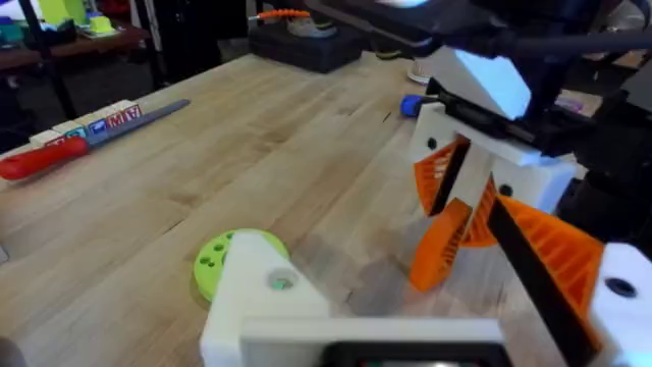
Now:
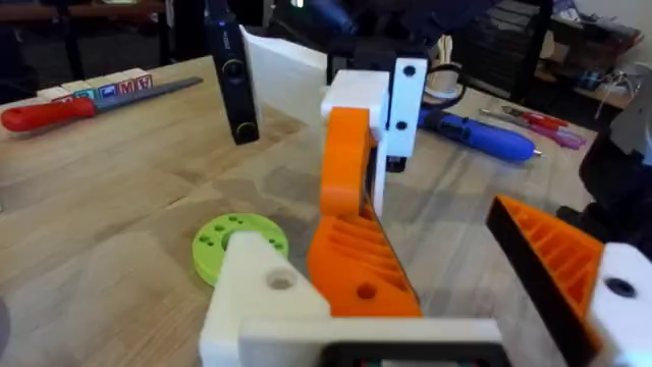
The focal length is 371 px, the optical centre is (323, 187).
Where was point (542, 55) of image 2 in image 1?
hidden
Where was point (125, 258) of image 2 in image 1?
[130, 289]
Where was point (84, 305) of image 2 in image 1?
[94, 341]
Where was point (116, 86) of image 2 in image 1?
[105, 120]
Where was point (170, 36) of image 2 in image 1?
[160, 59]
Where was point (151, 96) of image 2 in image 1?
[141, 125]
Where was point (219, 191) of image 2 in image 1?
[216, 210]
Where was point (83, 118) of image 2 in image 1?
[77, 157]
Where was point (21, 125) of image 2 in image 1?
[18, 173]
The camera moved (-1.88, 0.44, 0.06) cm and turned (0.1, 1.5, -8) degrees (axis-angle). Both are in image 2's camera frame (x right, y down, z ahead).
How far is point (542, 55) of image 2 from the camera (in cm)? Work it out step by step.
Match in image 1: hidden, so can't triangulate
Depth ≈ 174.1 cm
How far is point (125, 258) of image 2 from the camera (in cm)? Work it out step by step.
Match in image 1: (130, 289)
Lens distortion: small
With the camera's turn undone = (130, 289) rotated by (-0.1, -1.5, 8) degrees = (105, 262)
Disparity in x = 105 - 125 = -20 px
Pixels from centre = 105 - 323 = -218 px
Depth = (focal length · move right - pixels from centre · move ahead) / disparity = (371 · (-1.88) - (-218) · 0.06) / (-20) = (-697.48 - (-13.08)) / (-20) = -684.4 / (-20) = 34.2 cm
